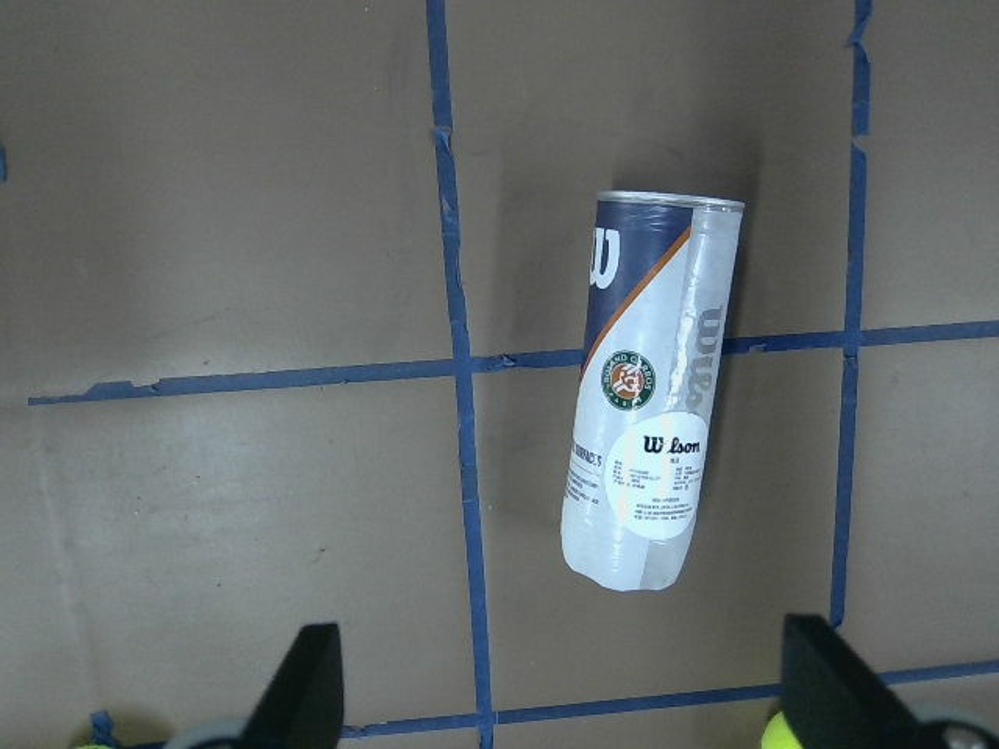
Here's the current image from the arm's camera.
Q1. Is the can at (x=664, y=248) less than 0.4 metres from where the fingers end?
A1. Yes.

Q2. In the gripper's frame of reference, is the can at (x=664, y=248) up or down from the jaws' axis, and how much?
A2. Up: 0.102 metres.

